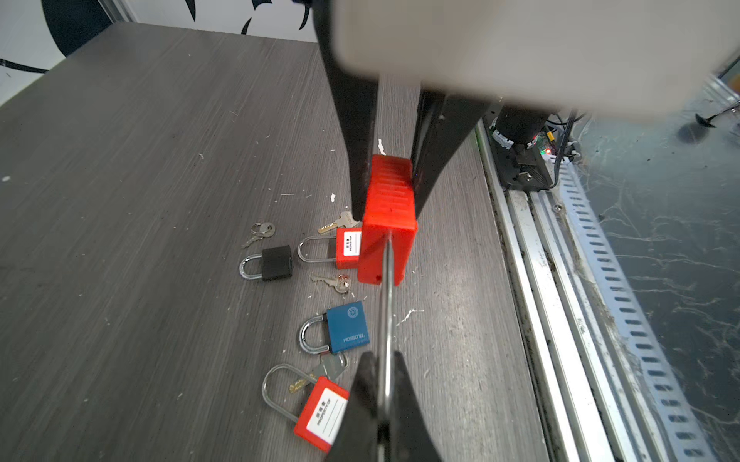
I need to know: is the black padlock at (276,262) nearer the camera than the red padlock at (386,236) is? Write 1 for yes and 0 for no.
0

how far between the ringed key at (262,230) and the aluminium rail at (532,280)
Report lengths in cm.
31.2 centimetres

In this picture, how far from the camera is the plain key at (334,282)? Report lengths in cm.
Close to 27.0 centimetres.

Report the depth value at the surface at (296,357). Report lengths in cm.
Maybe 23.4 centimetres.

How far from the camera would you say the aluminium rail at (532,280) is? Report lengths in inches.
Maybe 11.6 inches.

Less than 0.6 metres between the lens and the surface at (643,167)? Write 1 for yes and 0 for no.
1

